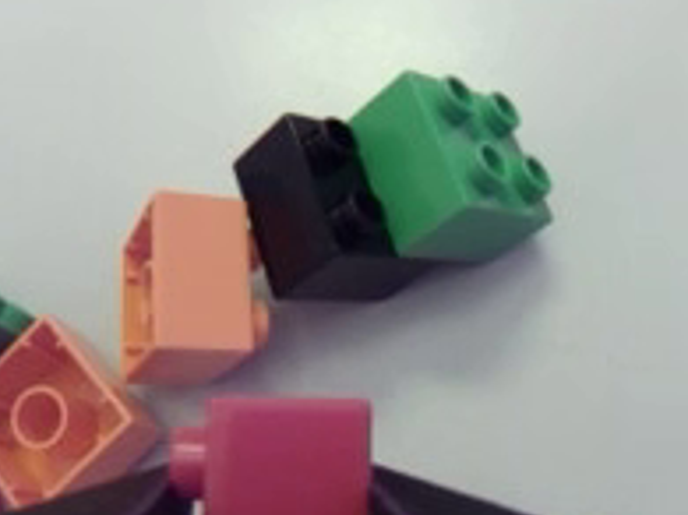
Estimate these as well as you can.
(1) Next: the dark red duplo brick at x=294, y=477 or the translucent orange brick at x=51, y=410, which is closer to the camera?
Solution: dark red duplo brick
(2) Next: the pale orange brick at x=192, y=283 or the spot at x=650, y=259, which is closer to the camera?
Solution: pale orange brick at x=192, y=283
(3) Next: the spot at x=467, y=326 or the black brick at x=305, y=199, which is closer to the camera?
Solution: black brick at x=305, y=199
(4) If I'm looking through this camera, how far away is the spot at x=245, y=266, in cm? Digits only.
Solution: 15.2
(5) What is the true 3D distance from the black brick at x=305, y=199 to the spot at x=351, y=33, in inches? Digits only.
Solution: 2.8
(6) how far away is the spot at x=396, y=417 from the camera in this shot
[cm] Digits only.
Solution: 16.5
